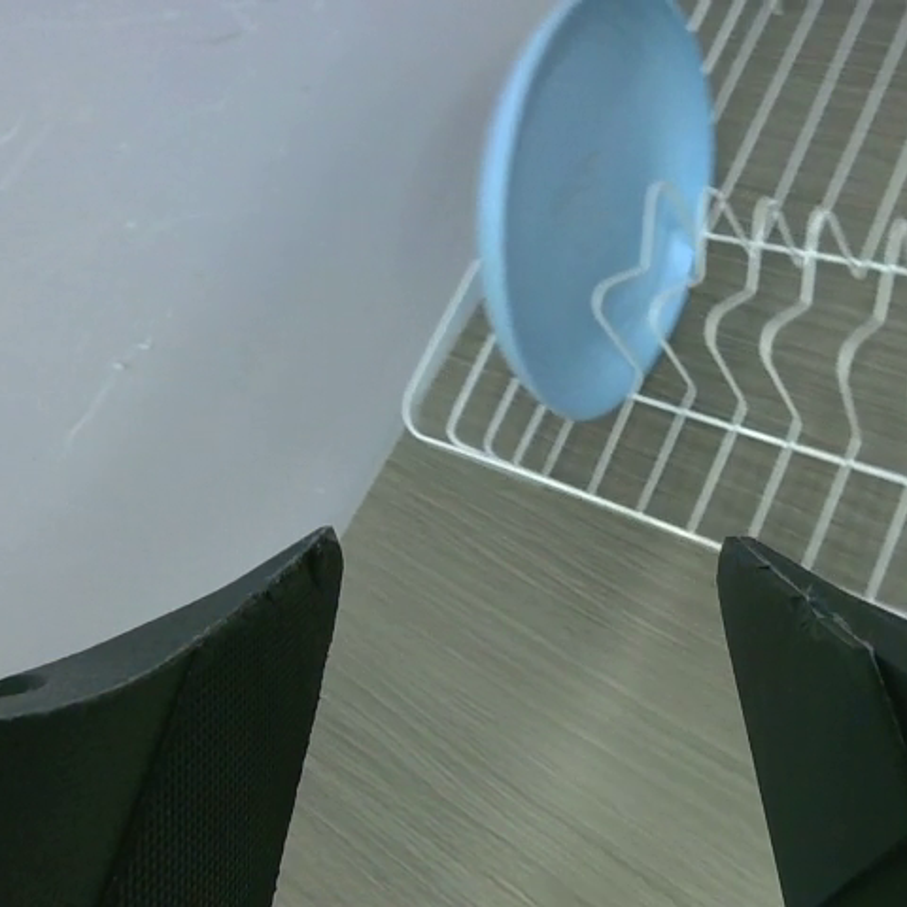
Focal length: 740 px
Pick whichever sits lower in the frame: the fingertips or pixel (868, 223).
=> The fingertips
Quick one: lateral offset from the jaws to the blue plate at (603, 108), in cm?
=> Right: 3 cm
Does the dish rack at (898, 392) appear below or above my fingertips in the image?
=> Above
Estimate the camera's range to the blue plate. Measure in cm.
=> 34 cm
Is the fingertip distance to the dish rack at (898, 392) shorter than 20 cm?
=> No
